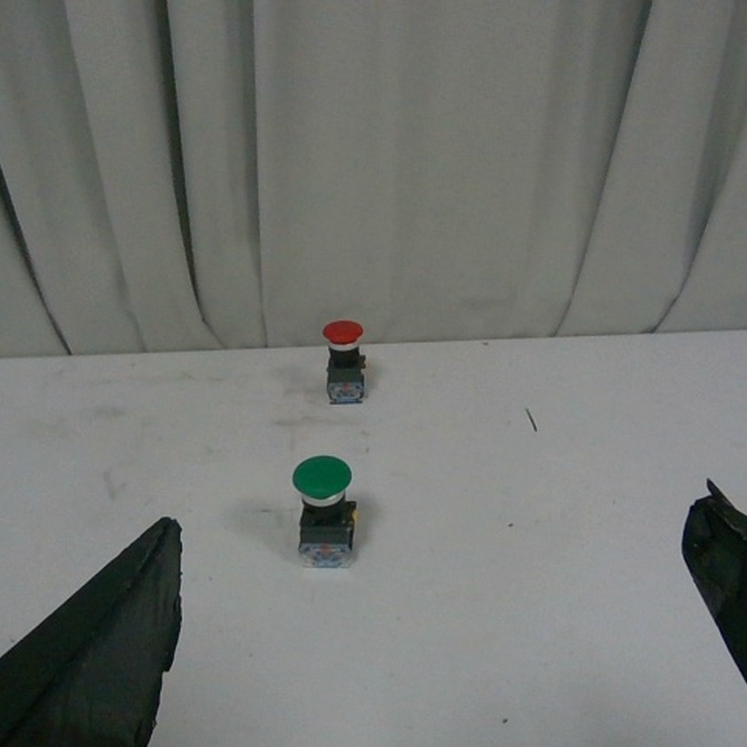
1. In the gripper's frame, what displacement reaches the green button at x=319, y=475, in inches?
left: 1.4, down: 7.2, forward: 9.4
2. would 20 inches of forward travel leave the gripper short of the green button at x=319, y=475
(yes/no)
No.
